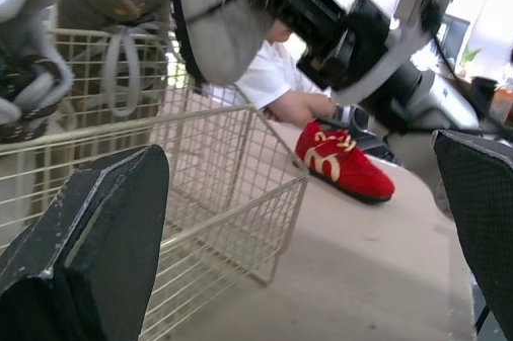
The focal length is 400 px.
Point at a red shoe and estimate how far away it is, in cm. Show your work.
Location: (330, 153)
Endpoints: (304, 128), (377, 202)
Apparent size = √((377 − 304)² + (202 − 128)²) = 104 px
True size ≈ 15.4 cm
Distance = focal length × true size / apparent size = 400 × 15.4 / 104 = 59.2 cm
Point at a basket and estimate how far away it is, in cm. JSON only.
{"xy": [16, 175], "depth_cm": 17.7}
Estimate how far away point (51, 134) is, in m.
0.190
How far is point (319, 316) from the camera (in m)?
0.325
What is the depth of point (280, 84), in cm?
108.4
